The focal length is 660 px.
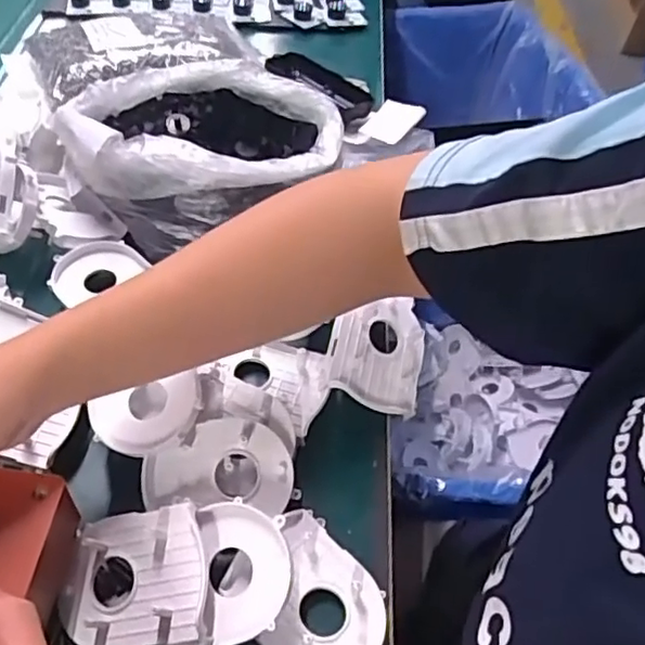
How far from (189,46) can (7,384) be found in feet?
1.458

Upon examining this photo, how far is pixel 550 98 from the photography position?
99.6 centimetres

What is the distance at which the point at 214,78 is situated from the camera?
1.723 feet

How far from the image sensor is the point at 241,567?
35.2 cm

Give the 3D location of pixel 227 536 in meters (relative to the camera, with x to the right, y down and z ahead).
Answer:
(-0.051, 0.110, 0.342)

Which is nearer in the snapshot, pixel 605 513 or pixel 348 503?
pixel 605 513

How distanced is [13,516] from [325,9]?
642 mm

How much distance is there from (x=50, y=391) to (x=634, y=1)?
186.6 centimetres

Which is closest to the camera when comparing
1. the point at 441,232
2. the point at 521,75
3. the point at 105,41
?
the point at 441,232

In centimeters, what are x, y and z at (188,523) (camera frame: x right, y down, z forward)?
(-7.1, 10.3, 33.9)

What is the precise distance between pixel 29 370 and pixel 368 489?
21.3 cm

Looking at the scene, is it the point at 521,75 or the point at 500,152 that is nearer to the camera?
the point at 500,152

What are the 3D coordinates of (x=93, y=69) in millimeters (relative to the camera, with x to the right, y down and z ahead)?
(-207, -228, 567)

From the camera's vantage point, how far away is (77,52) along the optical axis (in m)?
0.574

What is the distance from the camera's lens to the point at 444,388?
0.938 m

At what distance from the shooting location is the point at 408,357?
44.9 cm

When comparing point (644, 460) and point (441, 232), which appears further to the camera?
point (441, 232)

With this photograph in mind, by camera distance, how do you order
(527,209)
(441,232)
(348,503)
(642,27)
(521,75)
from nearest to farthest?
(527,209) → (441,232) → (348,503) → (521,75) → (642,27)

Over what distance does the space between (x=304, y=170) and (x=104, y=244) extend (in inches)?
6.12

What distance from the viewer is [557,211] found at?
0.896ft

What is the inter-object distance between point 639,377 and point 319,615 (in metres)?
0.197

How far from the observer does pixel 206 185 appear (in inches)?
18.03

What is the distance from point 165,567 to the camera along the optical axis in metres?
0.331
